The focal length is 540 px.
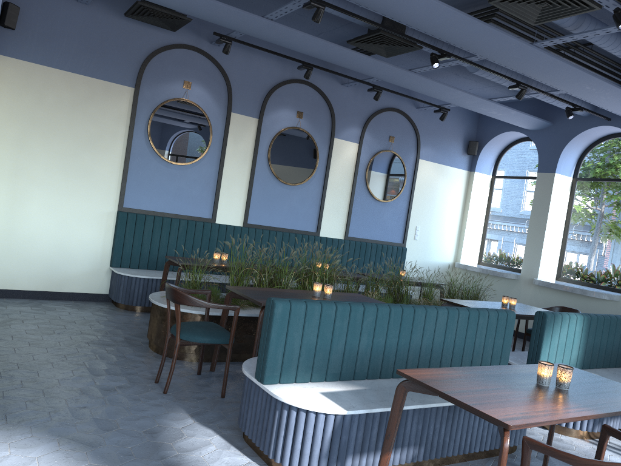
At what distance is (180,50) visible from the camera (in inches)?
271

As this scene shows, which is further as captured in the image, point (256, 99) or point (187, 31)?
point (256, 99)

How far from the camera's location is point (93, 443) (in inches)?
120

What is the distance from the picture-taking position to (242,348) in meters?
5.03

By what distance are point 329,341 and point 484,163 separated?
750 cm

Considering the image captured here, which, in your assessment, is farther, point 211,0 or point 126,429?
point 211,0

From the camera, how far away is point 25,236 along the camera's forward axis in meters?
6.19

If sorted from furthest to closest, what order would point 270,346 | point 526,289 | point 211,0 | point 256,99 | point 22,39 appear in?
point 526,289
point 256,99
point 22,39
point 211,0
point 270,346

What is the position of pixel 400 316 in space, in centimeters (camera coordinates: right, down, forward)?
(61, 56, 362)

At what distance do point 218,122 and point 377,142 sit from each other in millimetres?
2747

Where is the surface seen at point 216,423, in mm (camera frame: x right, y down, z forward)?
(-623, 1269, 3577)

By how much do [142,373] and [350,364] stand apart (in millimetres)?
1865

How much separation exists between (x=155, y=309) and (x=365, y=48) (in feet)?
12.2

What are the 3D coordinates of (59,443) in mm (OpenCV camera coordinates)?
(-1402, 1172, 2999)

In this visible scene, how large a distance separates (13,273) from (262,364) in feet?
14.3

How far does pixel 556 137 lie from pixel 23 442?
822 centimetres

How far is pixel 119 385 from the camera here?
400 centimetres

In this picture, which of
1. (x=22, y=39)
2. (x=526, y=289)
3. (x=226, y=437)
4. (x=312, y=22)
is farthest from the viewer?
(x=526, y=289)

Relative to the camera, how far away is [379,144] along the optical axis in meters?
8.73

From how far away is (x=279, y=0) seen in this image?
6.35 m

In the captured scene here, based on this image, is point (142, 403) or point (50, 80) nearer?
point (142, 403)

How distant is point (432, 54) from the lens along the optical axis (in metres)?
5.93

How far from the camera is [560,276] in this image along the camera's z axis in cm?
870
